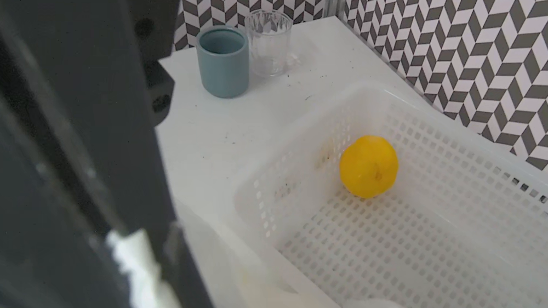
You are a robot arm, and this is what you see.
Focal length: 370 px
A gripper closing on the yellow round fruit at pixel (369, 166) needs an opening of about 7.4 centimetres.
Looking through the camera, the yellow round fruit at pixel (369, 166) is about 44.7 centimetres away.
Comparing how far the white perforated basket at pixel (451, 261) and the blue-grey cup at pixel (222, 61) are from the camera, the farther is the blue-grey cup.
